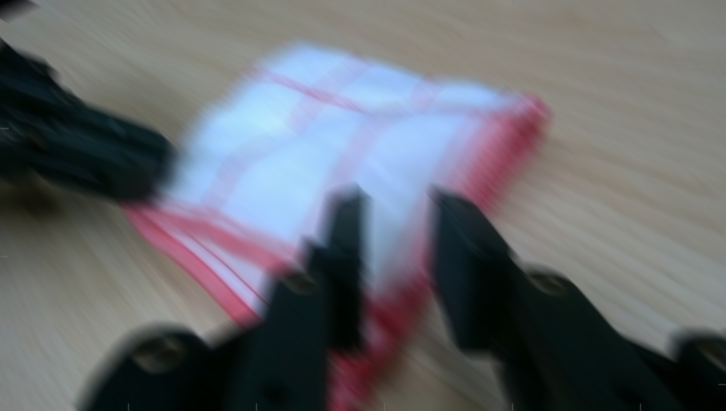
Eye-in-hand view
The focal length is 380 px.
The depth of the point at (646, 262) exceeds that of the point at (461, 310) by 54 millimetres.
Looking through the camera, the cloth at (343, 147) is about 150 millimetres away.
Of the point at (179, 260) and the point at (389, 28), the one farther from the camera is the point at (389, 28).
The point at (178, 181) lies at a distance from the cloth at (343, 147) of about 73 millimetres.
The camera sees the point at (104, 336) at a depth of 146 millimetres.
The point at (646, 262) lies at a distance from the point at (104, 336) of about 204 millimetres.
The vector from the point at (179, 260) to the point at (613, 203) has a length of 170 millimetres.
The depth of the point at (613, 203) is 145 millimetres.
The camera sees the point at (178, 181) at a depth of 158 millimetres.
